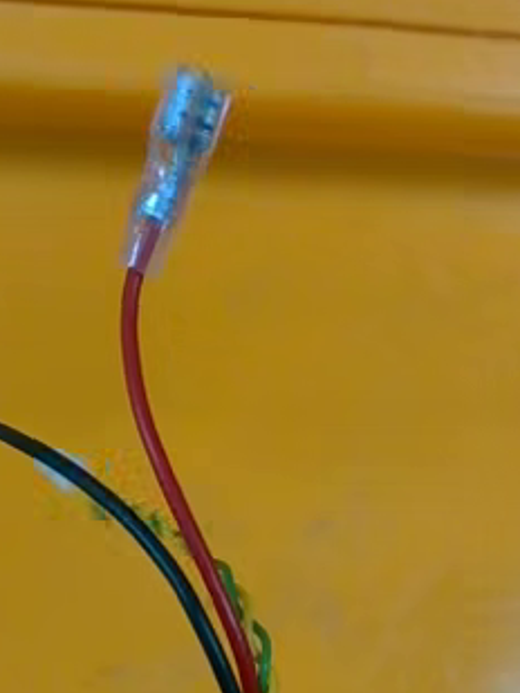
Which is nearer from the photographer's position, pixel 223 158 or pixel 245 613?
pixel 223 158

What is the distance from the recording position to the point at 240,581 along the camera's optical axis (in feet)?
0.853

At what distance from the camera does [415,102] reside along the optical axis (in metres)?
0.177

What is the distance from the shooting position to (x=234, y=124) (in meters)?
0.205

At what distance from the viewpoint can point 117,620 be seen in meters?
0.259

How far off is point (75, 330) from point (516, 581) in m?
0.153

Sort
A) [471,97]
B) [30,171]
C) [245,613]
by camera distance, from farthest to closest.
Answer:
[245,613]
[30,171]
[471,97]

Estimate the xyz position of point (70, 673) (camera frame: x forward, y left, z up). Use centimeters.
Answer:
(26.0, 5.6, -9.8)

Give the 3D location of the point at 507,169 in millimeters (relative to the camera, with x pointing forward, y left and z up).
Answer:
(246, -68, 49)

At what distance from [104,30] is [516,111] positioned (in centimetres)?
8.3

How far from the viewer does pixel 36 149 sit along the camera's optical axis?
0.764 feet

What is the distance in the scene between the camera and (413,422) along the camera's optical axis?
0.256m

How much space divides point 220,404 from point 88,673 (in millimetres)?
91

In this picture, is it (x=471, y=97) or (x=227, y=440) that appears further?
(x=227, y=440)

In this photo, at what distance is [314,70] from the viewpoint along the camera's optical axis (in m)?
0.174

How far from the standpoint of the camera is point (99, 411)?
0.247 meters

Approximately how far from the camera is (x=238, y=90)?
17.3cm

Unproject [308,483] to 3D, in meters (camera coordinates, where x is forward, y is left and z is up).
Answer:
(0.257, -0.014, -0.040)

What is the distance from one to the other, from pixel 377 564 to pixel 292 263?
0.094 metres

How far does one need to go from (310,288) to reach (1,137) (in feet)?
0.298

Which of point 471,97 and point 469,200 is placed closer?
point 471,97

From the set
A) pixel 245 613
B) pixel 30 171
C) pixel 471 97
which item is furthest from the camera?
pixel 245 613

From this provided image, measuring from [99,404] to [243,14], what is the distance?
11.8 cm
